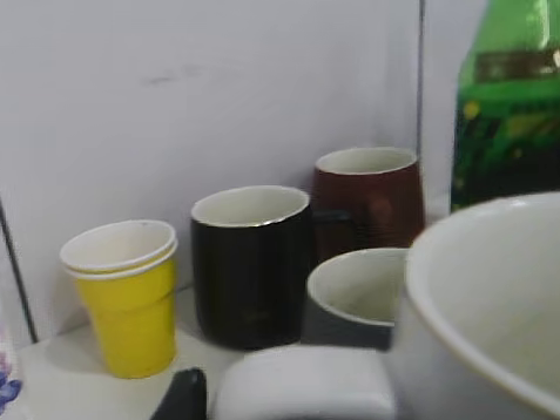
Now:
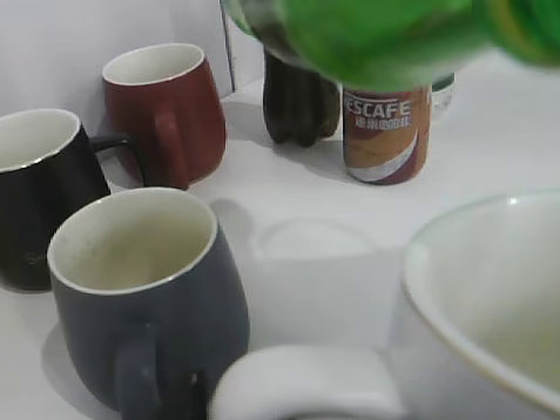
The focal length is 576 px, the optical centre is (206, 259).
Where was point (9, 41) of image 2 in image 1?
[240, 131]
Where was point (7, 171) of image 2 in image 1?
[242, 227]
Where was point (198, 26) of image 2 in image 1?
[398, 139]
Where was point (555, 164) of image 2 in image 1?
out of view
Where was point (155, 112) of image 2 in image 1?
[369, 200]
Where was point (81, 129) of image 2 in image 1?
[309, 204]
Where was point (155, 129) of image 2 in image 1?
[367, 216]
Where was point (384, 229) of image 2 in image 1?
out of view
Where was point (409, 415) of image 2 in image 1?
moved
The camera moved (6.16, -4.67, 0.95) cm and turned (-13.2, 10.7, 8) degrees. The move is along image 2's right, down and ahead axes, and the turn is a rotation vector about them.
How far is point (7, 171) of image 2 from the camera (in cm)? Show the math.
In image 1: (242, 227)
Lens distortion: small
Corrected for the turn = (242, 227) rotated by (13.2, -10.7, -8) degrees = (118, 92)
Disparity in x = 118 - 7 = 111 px
Pixels from centre = 118 - 206 = -88 px
Depth = (focal length * move right - pixels from centre * move ahead) / disparity = (576 * 6.16 - (-88) * 0.95) / 111 = (3548.16 - (-83.6)) / 111 = 3631.76 / 111 = 32.7 cm
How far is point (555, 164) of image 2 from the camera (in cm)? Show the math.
In image 1: out of view, so can't triangulate
Depth by eye ~ 38.5 cm
